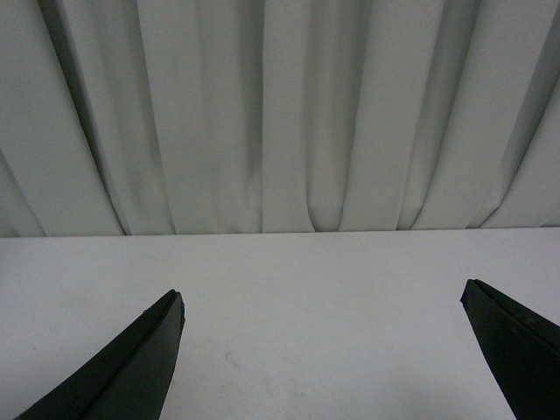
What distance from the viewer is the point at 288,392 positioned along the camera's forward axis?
0.35 m

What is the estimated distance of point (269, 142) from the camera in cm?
47.4

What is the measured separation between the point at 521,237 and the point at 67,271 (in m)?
0.73

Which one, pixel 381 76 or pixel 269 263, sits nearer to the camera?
pixel 381 76

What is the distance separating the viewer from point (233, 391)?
352 mm

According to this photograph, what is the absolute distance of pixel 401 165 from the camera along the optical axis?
506mm

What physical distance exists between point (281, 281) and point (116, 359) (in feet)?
1.42

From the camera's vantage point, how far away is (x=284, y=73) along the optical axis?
0.42 meters

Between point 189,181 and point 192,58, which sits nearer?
point 192,58

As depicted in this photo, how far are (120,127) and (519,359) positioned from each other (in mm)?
505

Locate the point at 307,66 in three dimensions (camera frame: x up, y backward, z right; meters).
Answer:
(0.184, -0.430, 0.034)

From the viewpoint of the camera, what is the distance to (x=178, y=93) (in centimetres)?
43.3

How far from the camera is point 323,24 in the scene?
0.41 meters

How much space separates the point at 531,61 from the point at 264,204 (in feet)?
1.29

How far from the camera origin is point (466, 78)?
44.0 centimetres

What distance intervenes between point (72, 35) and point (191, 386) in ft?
1.38

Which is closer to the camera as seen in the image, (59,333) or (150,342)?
(150,342)

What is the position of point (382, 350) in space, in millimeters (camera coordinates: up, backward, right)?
(-155, -395, 117)

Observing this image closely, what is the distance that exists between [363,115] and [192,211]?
0.968 ft

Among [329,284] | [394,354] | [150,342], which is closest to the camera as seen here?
[150,342]

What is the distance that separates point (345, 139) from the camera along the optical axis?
0.50 meters

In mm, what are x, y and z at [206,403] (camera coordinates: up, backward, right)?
(-187, -341, -72)

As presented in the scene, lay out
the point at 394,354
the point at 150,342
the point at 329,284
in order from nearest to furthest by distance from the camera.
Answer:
1. the point at 150,342
2. the point at 394,354
3. the point at 329,284
